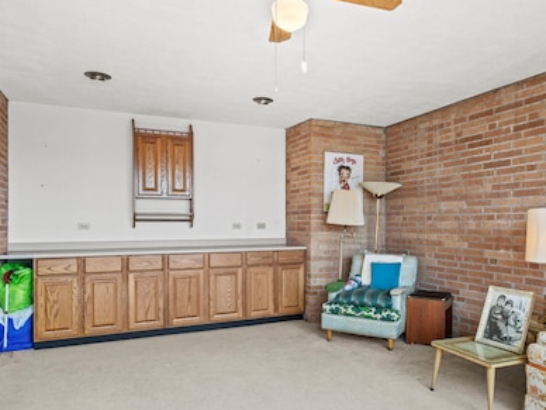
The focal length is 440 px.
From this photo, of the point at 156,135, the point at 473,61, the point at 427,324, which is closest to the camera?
the point at 473,61

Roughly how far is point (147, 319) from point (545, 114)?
4.21m

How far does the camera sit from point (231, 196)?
555cm

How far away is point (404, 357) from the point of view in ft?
12.5

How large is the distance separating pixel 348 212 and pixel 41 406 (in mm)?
3342

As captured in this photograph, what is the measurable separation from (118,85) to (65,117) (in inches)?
45.1

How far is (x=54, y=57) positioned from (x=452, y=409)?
3803mm

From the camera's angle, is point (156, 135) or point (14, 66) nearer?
point (14, 66)

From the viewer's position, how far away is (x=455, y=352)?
2.87 meters

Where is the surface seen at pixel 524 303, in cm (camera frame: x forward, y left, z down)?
(300, -182, 71)

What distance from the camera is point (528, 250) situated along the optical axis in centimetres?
303

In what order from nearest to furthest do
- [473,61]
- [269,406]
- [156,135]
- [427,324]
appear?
[269,406], [473,61], [427,324], [156,135]

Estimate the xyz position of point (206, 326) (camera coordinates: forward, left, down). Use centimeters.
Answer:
(492, 74, 137)

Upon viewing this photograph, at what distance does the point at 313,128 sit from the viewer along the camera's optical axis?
5.25 meters

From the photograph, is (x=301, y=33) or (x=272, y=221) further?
(x=272, y=221)

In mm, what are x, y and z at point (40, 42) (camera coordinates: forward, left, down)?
(3255, 1598, -1109)

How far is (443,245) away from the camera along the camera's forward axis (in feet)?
14.8

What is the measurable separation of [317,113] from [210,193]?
161 centimetres

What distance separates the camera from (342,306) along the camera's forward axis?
169 inches

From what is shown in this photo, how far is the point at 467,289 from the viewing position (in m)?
4.16

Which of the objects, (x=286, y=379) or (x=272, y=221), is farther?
(x=272, y=221)

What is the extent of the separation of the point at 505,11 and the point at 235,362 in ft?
10.7

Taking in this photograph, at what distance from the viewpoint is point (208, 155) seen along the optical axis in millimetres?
5451
